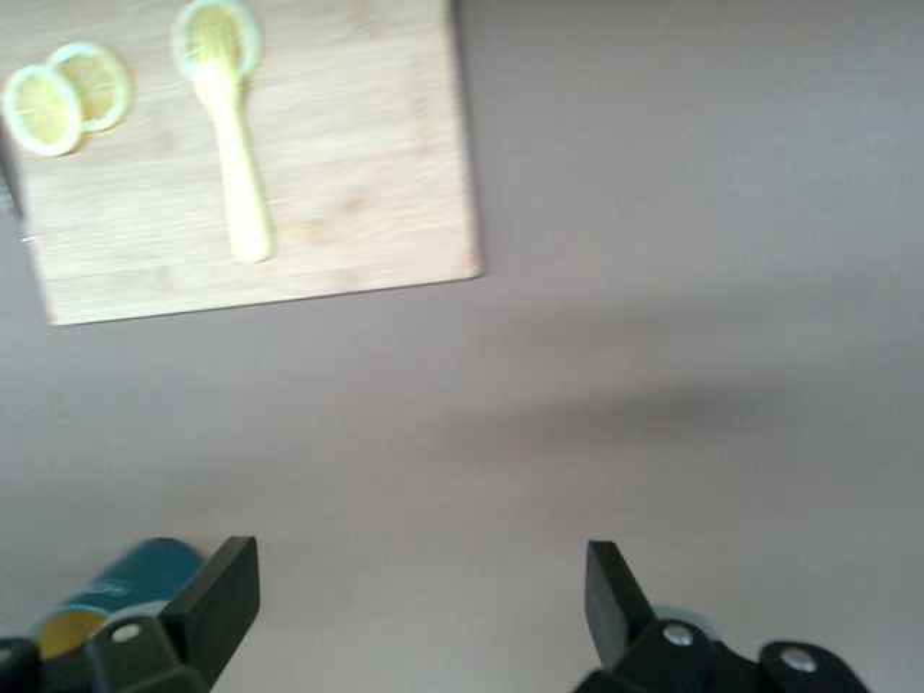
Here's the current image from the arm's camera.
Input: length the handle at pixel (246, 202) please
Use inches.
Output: 4.2 inches
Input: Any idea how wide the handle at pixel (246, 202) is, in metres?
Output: 0.027 metres
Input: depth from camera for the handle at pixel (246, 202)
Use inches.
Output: 15.9 inches
